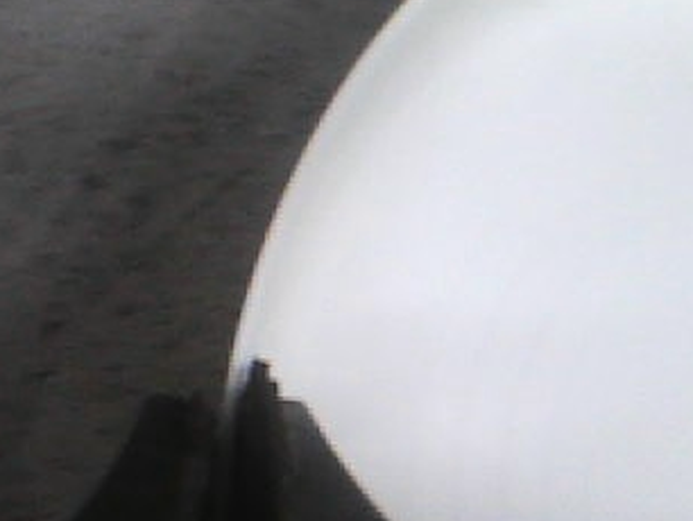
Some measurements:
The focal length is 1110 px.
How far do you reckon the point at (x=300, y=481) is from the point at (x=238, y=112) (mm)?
134 millimetres
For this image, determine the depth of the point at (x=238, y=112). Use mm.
Roughly 223 millimetres from the viewpoint.
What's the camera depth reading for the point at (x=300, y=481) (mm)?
100 millimetres from the camera.
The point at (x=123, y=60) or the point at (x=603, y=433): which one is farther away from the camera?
The point at (x=123, y=60) sits farther back.
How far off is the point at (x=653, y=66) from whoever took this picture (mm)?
It's 193 millimetres away.
